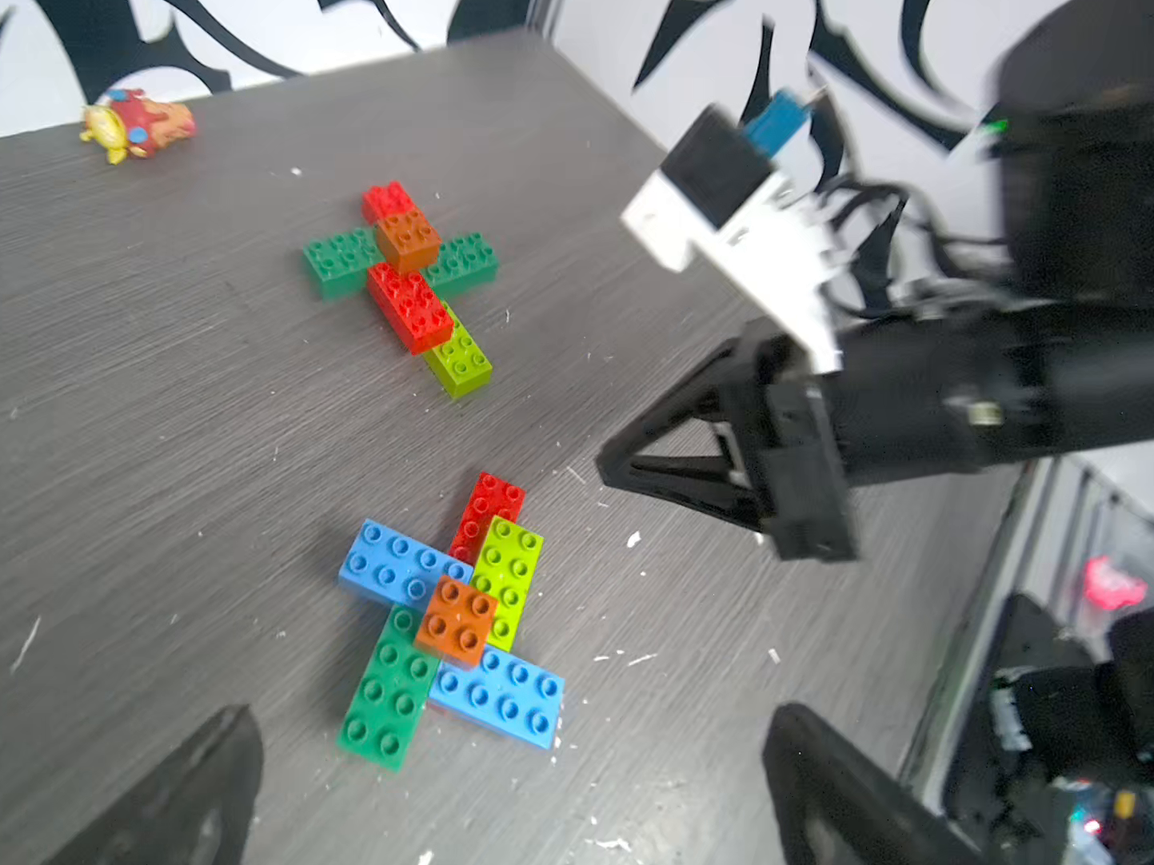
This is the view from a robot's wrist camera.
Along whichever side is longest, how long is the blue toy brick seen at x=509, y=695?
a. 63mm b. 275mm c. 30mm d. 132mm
a
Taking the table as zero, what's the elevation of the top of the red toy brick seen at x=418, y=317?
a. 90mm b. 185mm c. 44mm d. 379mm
c
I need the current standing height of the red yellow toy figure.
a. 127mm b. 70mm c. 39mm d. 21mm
c
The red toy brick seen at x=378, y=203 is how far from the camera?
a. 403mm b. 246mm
a
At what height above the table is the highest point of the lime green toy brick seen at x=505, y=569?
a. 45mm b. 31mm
a
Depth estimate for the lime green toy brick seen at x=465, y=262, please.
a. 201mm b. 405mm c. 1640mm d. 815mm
b
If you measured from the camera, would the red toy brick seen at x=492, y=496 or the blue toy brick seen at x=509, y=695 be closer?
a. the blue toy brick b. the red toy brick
a
